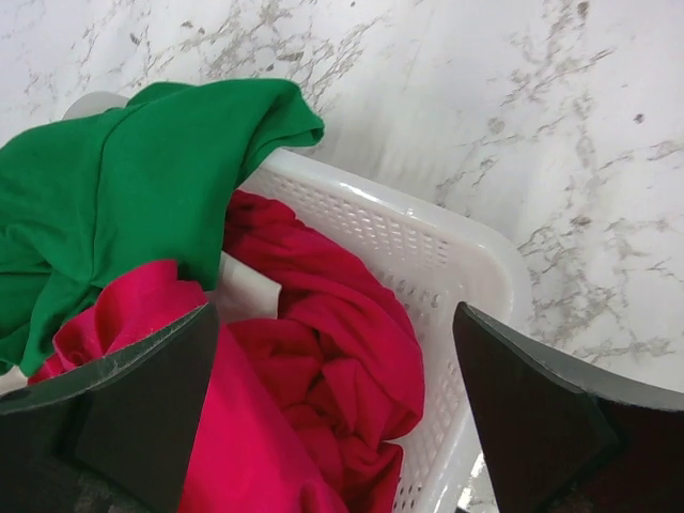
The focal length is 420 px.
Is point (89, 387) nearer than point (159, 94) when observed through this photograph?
Yes

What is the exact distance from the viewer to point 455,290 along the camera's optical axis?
315mm

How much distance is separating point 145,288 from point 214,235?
0.165 ft

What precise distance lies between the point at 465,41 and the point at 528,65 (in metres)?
0.054

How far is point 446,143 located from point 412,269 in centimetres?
10.5

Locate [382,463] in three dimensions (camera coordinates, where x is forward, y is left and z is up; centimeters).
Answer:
(27.3, -2.8, -13.5)

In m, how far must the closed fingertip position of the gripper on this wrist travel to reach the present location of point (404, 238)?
0.125

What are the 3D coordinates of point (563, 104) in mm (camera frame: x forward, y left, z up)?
(311, -168, 115)

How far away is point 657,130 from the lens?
0.959 ft

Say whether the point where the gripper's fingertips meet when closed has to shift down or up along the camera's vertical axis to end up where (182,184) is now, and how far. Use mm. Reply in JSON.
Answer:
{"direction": "up", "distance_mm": 64}

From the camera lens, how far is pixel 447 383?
0.862ft

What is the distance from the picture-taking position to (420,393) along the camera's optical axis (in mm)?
275

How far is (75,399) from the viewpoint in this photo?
2.80 inches

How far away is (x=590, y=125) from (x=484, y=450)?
0.279 m

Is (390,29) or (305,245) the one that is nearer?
(305,245)

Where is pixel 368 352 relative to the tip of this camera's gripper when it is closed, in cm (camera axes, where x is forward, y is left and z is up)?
(12.2, -2.0, -4.0)

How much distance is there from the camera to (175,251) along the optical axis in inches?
10.11

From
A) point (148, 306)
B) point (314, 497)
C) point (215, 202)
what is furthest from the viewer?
point (215, 202)

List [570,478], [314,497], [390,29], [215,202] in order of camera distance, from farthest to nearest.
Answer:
[390,29] → [215,202] → [314,497] → [570,478]

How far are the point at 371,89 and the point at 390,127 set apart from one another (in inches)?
1.56

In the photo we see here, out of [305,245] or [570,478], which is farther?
[305,245]

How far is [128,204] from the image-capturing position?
0.258 metres

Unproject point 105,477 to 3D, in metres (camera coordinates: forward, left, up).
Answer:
(0.078, 0.044, -0.042)

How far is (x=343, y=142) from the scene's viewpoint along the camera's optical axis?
0.359m

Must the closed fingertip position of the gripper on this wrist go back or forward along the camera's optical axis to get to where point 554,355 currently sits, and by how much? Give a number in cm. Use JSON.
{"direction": "back", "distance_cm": 5.2}

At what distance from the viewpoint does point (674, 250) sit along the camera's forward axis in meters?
0.282

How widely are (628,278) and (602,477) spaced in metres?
0.274
